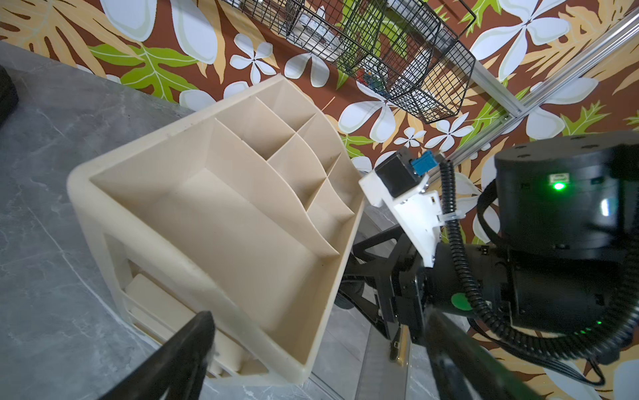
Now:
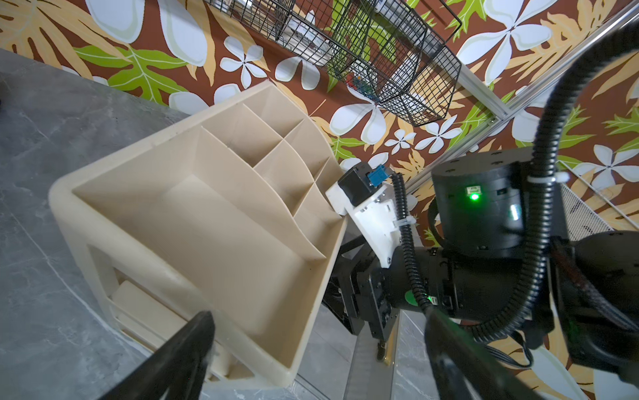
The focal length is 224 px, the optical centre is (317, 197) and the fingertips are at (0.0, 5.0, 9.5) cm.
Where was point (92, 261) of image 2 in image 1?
[108, 251]
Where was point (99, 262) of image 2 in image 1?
[114, 253]
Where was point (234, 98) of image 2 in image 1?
[247, 91]
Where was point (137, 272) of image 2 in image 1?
[154, 263]
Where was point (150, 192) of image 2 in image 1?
[164, 184]
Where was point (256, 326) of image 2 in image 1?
[270, 322]
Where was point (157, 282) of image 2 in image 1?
[173, 273]
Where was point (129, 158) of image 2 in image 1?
[145, 148]
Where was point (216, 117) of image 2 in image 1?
[230, 110]
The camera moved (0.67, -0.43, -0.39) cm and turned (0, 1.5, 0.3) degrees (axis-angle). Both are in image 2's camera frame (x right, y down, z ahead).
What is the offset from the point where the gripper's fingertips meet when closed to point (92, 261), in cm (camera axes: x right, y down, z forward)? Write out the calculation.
Same point in image 1: (108, 251)
Lens distortion: small
With the camera's turn undone = (108, 251) rotated by (0, -1.5, -0.3) degrees = (97, 254)
Parallax in y = 254 − 261 = -7 px, too small to triangulate
Depth ≈ 12.6 cm
Right of the camera ≈ -12.7 cm
Down from the camera ≈ 3.3 cm
From the fingertips = (right, down, depth) − fingertips = (-12.7, 3.3, 12.6) − (0.0, 5.0, 9.5) = (-12.7, -1.7, 3.1) cm
Is that point where the fingertips would close? no
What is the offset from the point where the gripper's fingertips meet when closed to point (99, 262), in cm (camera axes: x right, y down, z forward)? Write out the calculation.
Same point in image 1: (114, 253)
Lens distortion: small
With the camera's turn undone = (114, 253) rotated by (0, -1.5, -0.3) degrees = (103, 255)
Parallax in y = 255 − 262 = -7 px, too small to triangulate
Depth ≈ 13.0 cm
Right of the camera ≈ -12.7 cm
Down from the camera ≈ 3.5 cm
From the fingertips = (right, down, depth) − fingertips = (-12.7, 3.5, 13.0) − (0.0, 5.0, 9.5) = (-12.7, -1.5, 3.5) cm
Is that point where the fingertips would close? no
